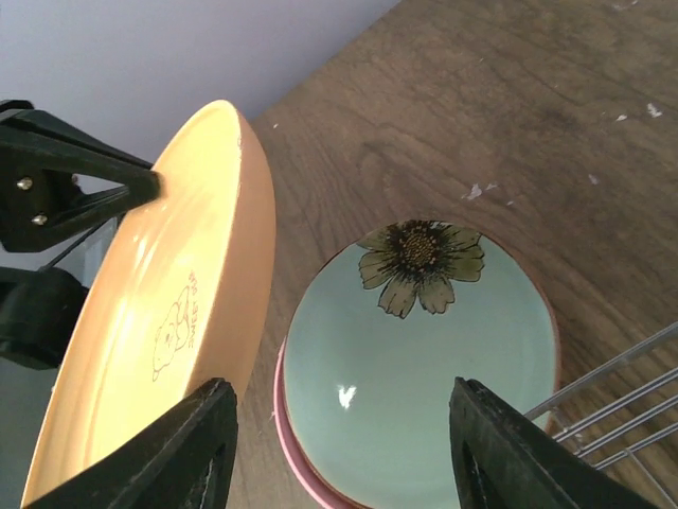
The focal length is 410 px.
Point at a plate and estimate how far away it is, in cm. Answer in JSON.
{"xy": [422, 304], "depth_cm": 30.0}
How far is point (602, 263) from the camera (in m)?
0.28
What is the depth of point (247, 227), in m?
0.11
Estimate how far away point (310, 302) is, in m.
0.34
